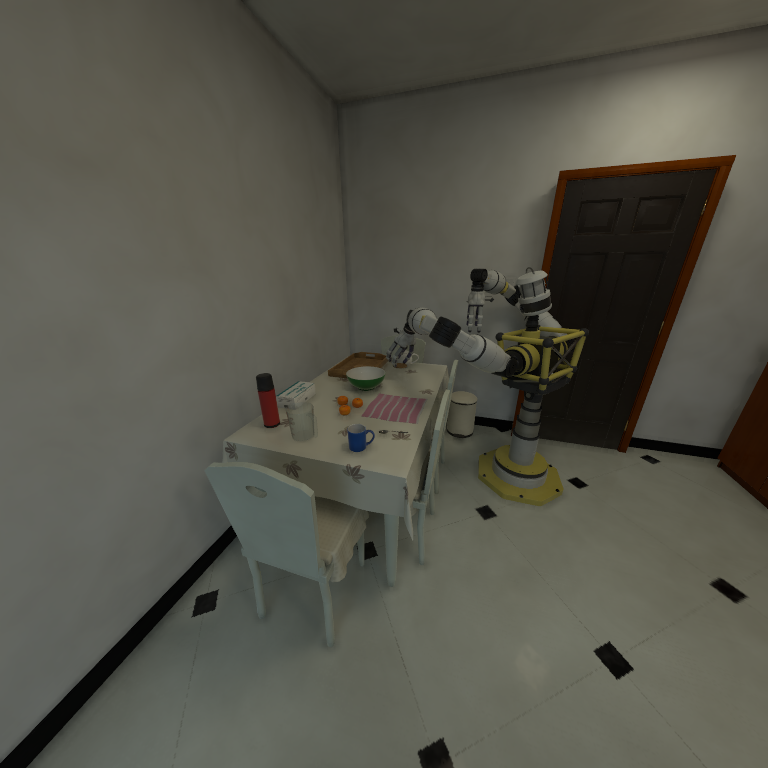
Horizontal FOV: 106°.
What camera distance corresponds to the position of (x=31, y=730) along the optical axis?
3.077ft

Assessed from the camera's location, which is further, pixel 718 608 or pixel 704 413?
pixel 704 413

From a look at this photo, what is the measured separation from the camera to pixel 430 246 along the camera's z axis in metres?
2.43

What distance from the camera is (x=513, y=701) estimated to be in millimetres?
1058

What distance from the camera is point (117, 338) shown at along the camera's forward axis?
1046 mm

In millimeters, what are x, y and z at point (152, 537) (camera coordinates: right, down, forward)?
(-999, 662, 1247)

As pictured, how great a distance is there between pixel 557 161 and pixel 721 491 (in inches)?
100.85

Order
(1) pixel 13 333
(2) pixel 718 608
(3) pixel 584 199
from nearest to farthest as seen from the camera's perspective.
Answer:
(1) pixel 13 333 < (2) pixel 718 608 < (3) pixel 584 199

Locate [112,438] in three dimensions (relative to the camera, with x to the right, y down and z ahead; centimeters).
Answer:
(-100.1, 20.1, 106.5)

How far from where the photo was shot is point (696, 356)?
2.15 metres

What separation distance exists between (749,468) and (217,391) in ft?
11.31

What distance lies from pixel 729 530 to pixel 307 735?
2458 millimetres

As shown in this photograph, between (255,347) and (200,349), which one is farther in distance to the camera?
(255,347)

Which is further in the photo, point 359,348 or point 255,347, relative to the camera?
point 359,348

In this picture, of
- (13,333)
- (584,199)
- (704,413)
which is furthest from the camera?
(704,413)

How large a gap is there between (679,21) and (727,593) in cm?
291.8

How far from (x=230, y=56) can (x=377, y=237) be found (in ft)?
4.50

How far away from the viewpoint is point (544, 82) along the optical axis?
187.1 centimetres

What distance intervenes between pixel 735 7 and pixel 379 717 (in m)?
3.55

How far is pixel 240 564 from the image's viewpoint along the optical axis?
61.18 inches

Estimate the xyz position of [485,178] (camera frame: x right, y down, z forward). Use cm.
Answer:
(75.4, -152.7, 214.7)

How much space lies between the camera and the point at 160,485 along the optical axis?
1.26 metres

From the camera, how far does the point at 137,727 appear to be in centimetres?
100.7
